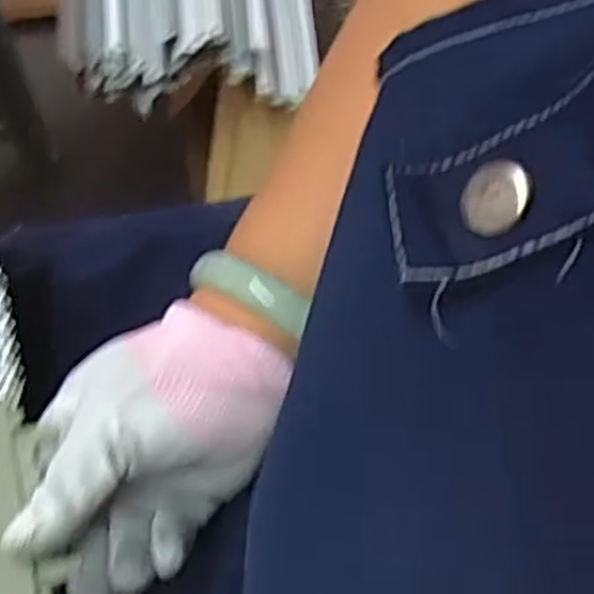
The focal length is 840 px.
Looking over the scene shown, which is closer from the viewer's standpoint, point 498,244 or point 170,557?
point 498,244

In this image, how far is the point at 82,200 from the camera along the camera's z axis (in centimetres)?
114.1

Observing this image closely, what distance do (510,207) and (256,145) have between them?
486mm

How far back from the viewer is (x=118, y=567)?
30.1 centimetres

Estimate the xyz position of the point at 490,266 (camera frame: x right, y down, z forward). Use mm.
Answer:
(39, -6, 174)

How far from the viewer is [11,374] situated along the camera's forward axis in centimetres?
32.9

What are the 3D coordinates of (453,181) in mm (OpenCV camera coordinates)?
(33, -25, 183)

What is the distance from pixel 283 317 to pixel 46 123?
2.789ft

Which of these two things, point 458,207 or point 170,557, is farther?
point 170,557

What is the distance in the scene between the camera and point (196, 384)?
0.993 feet

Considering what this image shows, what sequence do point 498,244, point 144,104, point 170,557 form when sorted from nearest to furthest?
point 498,244
point 170,557
point 144,104

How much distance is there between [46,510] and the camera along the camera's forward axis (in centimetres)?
29.4

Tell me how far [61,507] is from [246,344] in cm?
8.9

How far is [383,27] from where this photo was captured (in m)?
0.32

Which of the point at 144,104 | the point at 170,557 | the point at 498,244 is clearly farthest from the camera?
the point at 144,104

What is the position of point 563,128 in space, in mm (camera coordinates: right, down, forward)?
(52, -33, 171)

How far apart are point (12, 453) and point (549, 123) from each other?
236 millimetres

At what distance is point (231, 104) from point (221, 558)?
1.317ft

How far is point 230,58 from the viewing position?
0.59 meters

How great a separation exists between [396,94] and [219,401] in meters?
0.13

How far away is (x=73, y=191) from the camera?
1134 mm

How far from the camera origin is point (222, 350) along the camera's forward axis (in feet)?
1.01

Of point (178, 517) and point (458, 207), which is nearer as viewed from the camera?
point (458, 207)
